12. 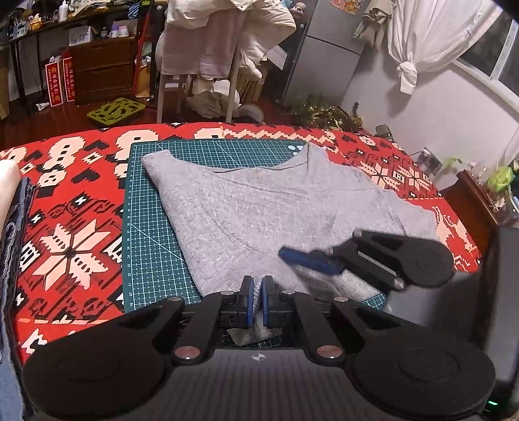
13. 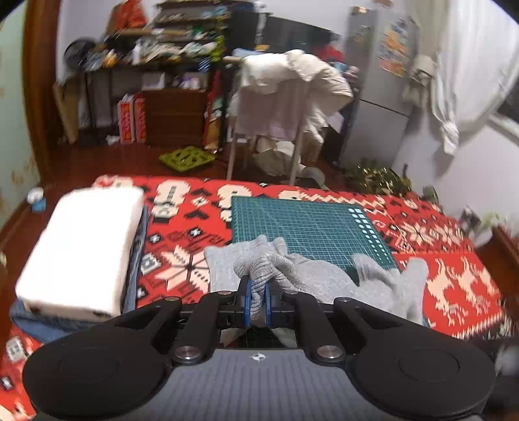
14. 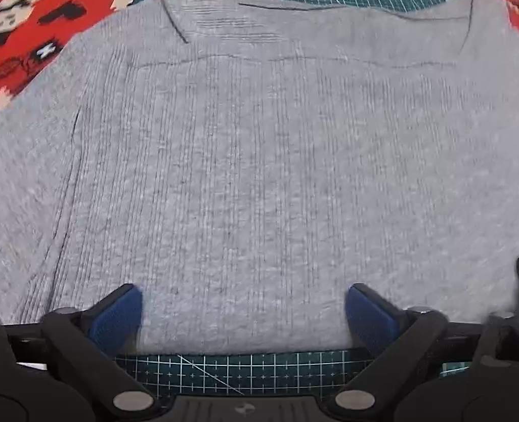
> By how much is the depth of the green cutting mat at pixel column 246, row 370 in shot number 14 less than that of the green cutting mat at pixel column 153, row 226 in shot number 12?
9.0 cm
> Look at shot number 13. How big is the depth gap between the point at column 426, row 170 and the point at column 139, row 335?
145.2 cm
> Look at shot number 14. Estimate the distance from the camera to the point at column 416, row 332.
8.6 cm
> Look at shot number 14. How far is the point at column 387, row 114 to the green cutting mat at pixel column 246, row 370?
14.9 cm
